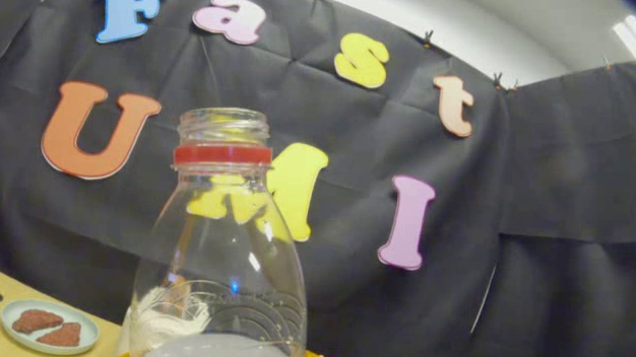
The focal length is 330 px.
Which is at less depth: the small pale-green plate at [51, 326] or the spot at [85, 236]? small pale-green plate at [51, 326]
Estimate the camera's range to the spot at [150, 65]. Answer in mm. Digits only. 837
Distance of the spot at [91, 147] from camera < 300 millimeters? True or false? false
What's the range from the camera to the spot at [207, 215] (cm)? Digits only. 9.3
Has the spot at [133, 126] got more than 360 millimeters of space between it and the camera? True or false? true
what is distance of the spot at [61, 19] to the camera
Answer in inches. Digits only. 29.8
